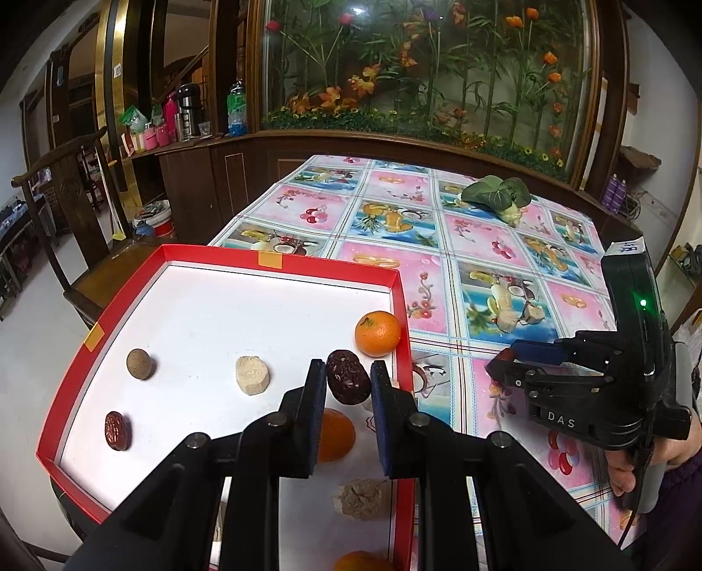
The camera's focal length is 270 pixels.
### Pick the farther one: the point at 441,301 or the point at 292,152.
1. the point at 292,152 2. the point at 441,301
1

### Which is nearer to the camera, would you say: the point at 283,389 or the wrinkled dark-red date at pixel 349,383?
1. the wrinkled dark-red date at pixel 349,383 2. the point at 283,389
1

### Need depth of the red-rimmed white tray at pixel 281,262 from the camera.
1. 48 centimeters 2. 25 centimeters
2

### Depth estimate for the point at 435,176, please.
1. 21 centimeters 2. 54 centimeters 3. 34 centimeters
2

